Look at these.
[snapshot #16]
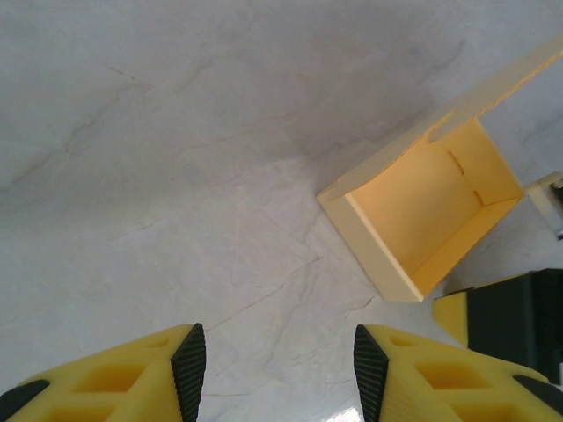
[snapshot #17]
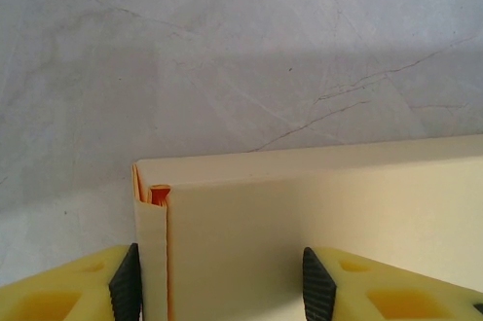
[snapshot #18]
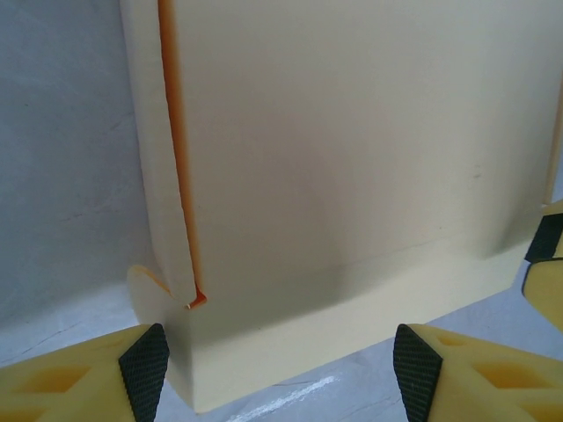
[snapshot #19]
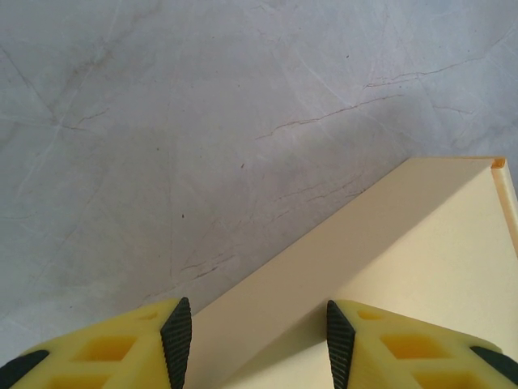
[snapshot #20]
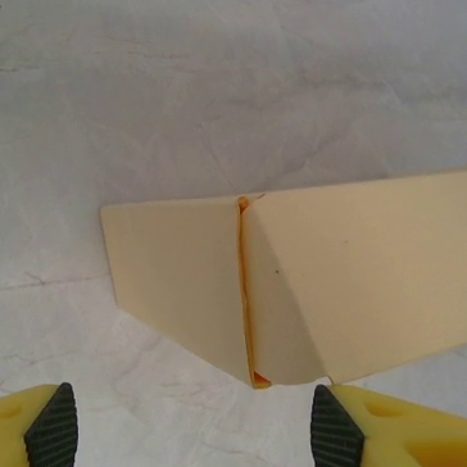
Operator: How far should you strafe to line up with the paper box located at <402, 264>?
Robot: 5 centimetres to the right
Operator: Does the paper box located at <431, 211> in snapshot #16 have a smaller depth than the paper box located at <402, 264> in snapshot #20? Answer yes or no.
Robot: no
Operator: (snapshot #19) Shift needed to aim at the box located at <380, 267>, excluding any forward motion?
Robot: 4 centimetres to the right and 1 centimetre up
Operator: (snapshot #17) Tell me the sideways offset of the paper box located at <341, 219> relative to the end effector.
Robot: 3 centimetres to the right
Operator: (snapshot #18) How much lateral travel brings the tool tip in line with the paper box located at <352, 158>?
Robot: 2 centimetres to the right
